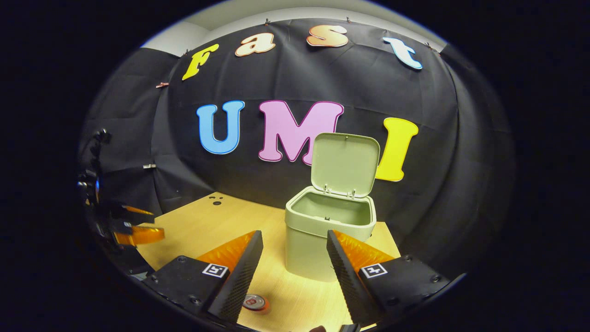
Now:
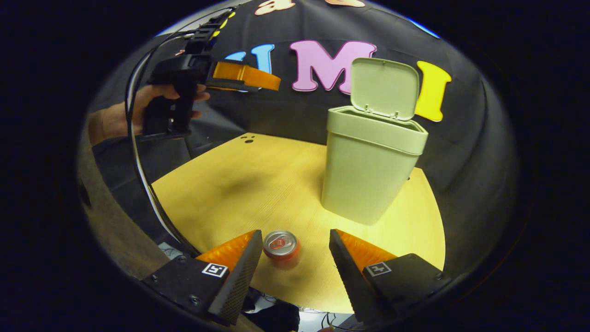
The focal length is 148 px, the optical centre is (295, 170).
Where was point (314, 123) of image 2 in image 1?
[278, 191]
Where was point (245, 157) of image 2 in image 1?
[215, 219]
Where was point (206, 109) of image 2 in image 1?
[177, 161]
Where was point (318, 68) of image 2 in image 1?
[284, 137]
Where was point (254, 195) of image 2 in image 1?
hidden
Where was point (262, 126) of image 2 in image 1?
[230, 187]
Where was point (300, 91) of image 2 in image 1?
[266, 160]
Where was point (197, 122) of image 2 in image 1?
[168, 173]
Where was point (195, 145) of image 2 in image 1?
[165, 197]
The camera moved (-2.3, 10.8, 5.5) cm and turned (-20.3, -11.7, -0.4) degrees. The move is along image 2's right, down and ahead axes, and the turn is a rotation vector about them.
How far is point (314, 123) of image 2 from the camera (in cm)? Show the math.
In image 1: (278, 191)
Lens distortion: too large to triangulate
Estimated depth ≈ 67.7 cm
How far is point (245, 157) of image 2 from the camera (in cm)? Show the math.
In image 1: (215, 219)
Lens distortion: too large to triangulate
Estimated depth ≈ 64.3 cm
